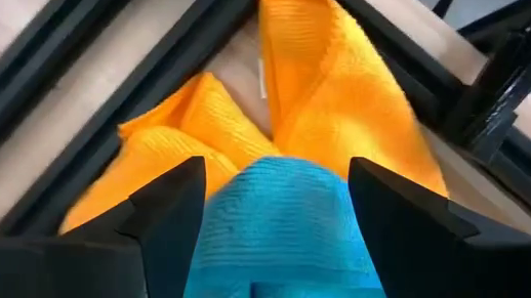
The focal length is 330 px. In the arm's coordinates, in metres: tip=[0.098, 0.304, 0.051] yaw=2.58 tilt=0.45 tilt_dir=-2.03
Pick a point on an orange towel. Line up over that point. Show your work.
Orange towel: pixel (316, 83)
Spot straight below the gripper: (281, 172)
Error right in the picture ≈ 0.017 m
Error up in the picture ≈ 0.037 m
Picture right, in the arm's axes = (cos(yaw), sin(yaw)) = (cos(2.58), sin(2.58)) = (-0.846, 0.533)
Picture up, in the arm's axes = (-sin(yaw), cos(yaw)) = (-0.533, -0.846)
Move = error right × picture right + error up × picture up = 0.017 × (-0.846, 0.533) + 0.037 × (-0.533, -0.846) = (-0.034, -0.022) m
Target = tip + move = (0.098, 0.304) + (-0.034, -0.022) = (0.064, 0.282) m
Length of the move = √((-0.034)² + (-0.022)²) = 0.040 m
Lined up already (within 0.02 m)? 0.040 ≥ 0.02, so no
